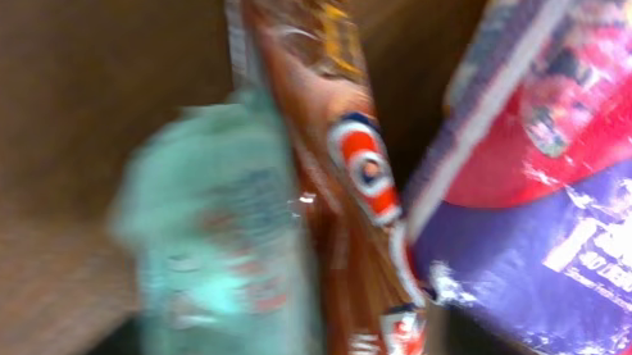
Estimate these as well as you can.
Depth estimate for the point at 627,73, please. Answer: About 10.9 cm from the camera.
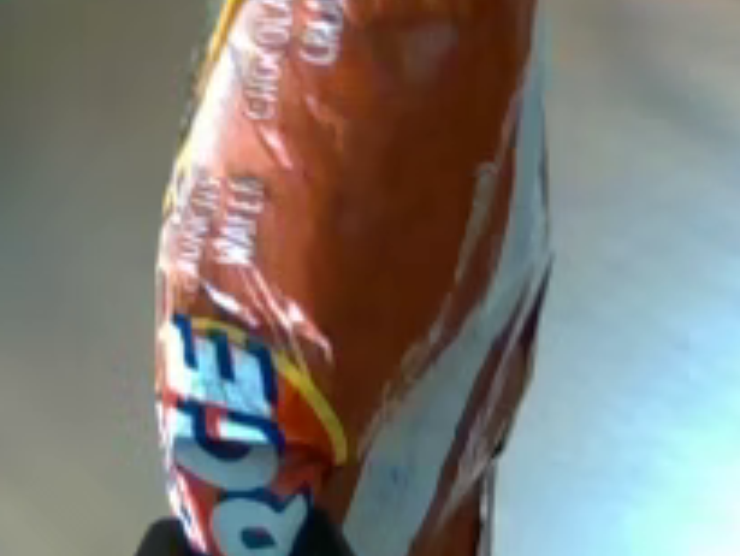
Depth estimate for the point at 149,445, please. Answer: About 28.5 cm from the camera.
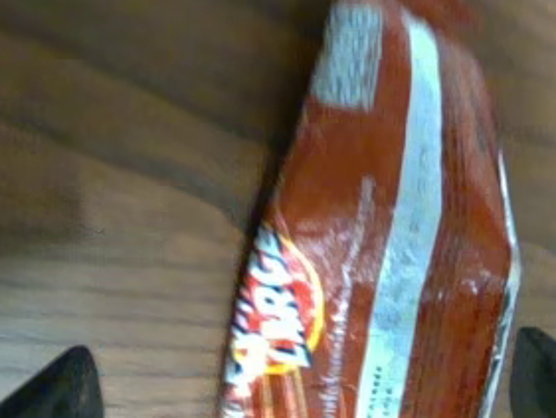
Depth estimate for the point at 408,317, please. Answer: About 12.6 cm from the camera.
